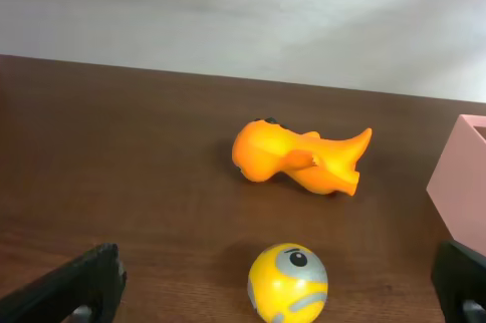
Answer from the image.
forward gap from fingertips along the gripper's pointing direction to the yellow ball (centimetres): 8.7
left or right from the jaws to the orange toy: right
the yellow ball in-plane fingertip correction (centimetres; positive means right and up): [+0.5, -10.4]
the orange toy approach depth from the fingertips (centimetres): 21.0
